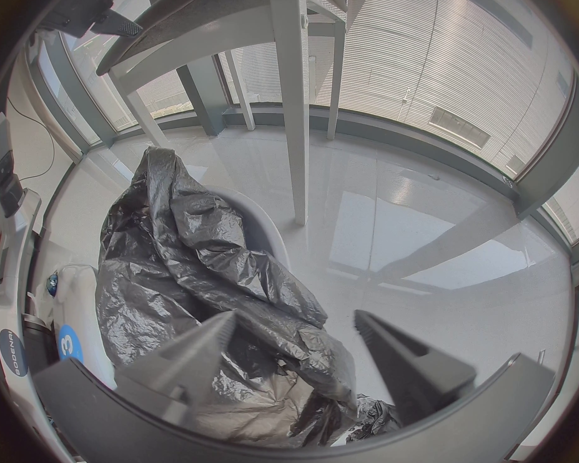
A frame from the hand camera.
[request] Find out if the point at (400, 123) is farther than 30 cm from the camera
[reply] yep
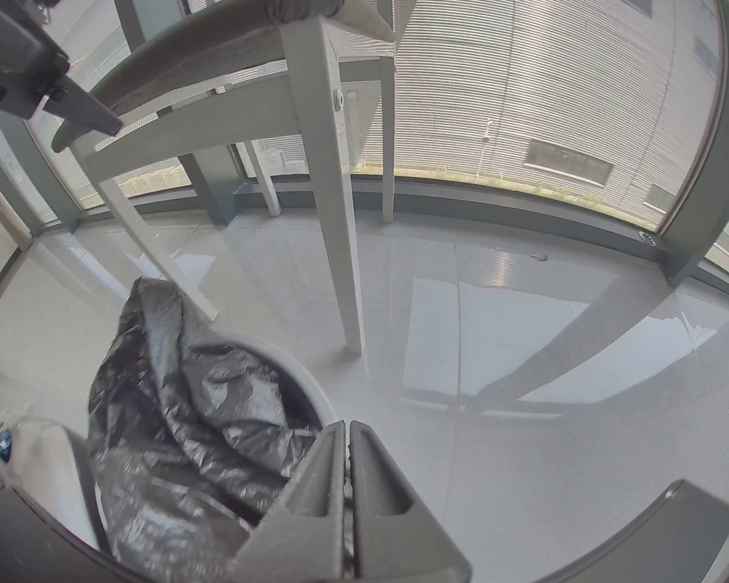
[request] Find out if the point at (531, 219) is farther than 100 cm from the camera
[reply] nope
